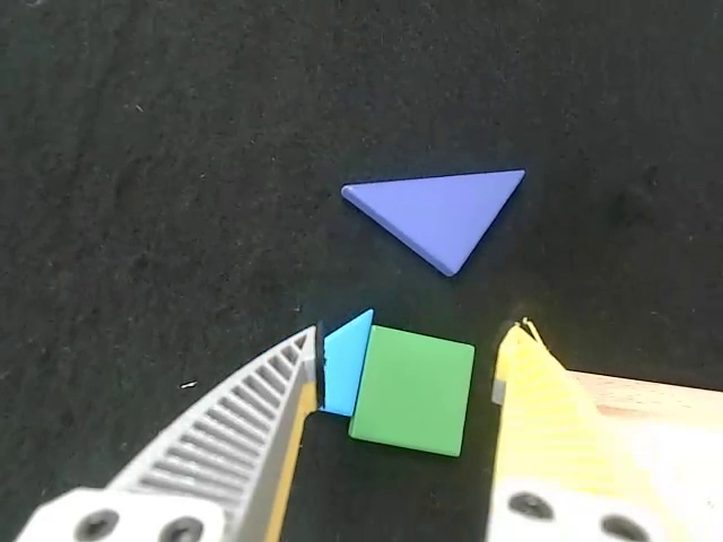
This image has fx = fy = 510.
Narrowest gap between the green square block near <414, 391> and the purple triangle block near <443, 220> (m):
0.021 m
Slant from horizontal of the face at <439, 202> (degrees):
1 deg
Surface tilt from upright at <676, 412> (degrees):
89 deg
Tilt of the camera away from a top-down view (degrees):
14 deg
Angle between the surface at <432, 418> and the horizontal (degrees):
1 deg
